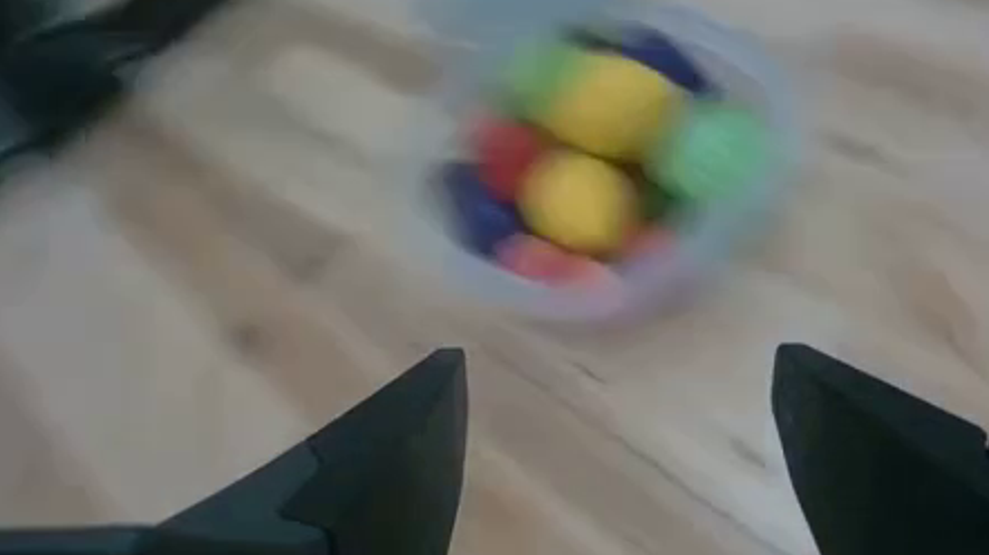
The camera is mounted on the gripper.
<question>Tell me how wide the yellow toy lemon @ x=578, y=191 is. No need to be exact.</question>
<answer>5 centimeters.</answer>
